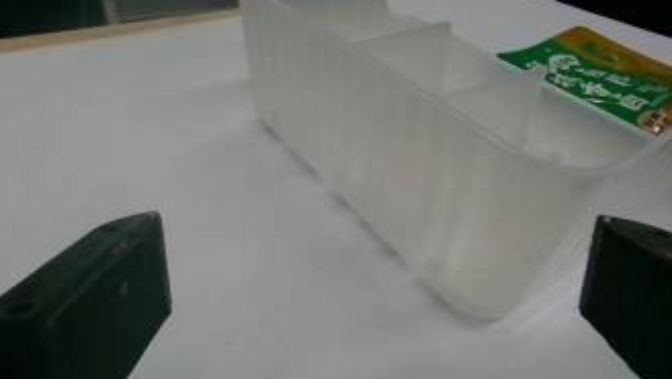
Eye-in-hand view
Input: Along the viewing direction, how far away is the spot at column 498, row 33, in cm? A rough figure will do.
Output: 49 cm
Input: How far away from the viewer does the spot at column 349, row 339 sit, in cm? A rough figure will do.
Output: 19 cm
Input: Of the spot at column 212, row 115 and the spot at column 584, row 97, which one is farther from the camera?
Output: the spot at column 584, row 97
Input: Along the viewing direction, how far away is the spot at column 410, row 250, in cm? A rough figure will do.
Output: 21 cm
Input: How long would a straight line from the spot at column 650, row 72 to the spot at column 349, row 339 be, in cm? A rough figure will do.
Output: 41 cm
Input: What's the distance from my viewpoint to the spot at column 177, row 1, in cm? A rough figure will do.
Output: 162 cm
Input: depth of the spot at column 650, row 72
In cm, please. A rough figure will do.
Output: 42 cm
